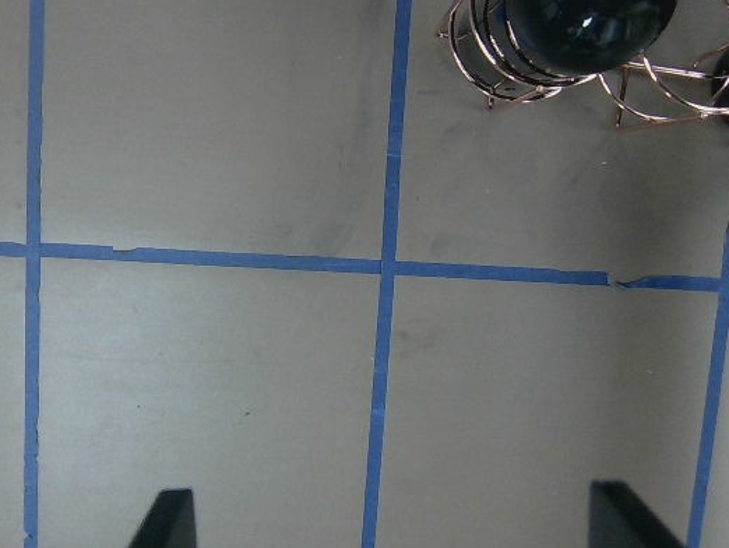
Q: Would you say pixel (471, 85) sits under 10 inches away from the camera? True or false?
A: False
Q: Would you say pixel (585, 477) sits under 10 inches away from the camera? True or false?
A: False
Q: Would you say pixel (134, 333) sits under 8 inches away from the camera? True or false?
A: False
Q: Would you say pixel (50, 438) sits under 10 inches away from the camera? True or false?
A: False
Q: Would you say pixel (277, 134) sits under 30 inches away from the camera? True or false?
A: True
